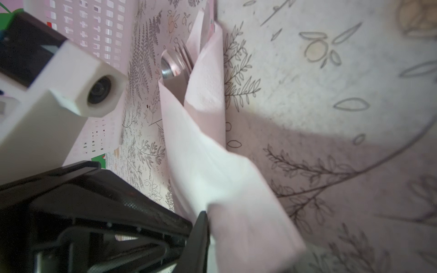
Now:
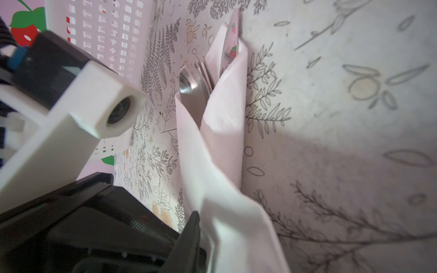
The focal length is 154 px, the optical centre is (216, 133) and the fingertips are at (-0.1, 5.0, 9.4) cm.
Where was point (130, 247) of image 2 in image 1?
[115, 217]
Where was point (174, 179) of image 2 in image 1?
[164, 168]
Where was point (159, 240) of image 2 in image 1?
[145, 213]
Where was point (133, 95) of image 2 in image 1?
[112, 75]
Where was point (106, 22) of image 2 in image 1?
[88, 17]
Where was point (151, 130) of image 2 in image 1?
[140, 125]
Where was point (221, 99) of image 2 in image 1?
[201, 76]
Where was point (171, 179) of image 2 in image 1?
[161, 169]
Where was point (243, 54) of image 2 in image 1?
[218, 33]
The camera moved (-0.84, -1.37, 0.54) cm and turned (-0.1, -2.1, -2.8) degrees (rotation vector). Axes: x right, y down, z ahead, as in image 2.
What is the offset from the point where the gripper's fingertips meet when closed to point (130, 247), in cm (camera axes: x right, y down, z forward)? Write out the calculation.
Same point in image 1: (115, 217)
Lens distortion: small
Corrected for the turn = (115, 217) rotated by (0.1, 2.1, 2.8) degrees = (119, 210)
Disparity in y = 210 - 247 = -37 px
Pixels from centre = 210 - 133 = 77 px
Depth = (focal length * move down - pixels from centre * move ahead) / disparity = (154 * (-1.37) - 77 * 0.54) / (-37) = (-210.98 - 41.58) / (-37) = -252.56 / (-37) = 6.8 cm
Right of the camera ~ -3.8 cm
Down from the camera ~ 4.8 cm
Offset = (right, down, depth) - fingertips = (-3.8, 4.8, 6.8) - (-0.1, 5.0, 9.4) = (-3.7, -0.2, -2.6) cm
Would closing now pinch that exact spot? maybe
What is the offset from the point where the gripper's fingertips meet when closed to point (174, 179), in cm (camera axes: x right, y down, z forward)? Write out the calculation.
Same point in image 1: (164, 168)
Lens distortion: small
Corrected for the turn = (164, 168) rotated by (0.1, 2.1, 2.8) degrees = (169, 165)
Disparity in y = 165 - 179 = -14 px
Pixels from centre = 165 - 133 = 32 px
Depth = (focal length * move down - pixels from centre * move ahead) / disparity = (154 * (-1.37) - 32 * 0.54) / (-14) = (-210.98 - 17.28) / (-14) = -228.26 / (-14) = 16.3 cm
Right of the camera ~ -4.4 cm
Down from the camera ~ 4.6 cm
Offset = (right, down, depth) - fingertips = (-4.4, 4.6, 16.3) - (-0.1, 5.0, 9.4) = (-4.3, -0.4, 6.9) cm
Would closing now pinch that exact spot? no
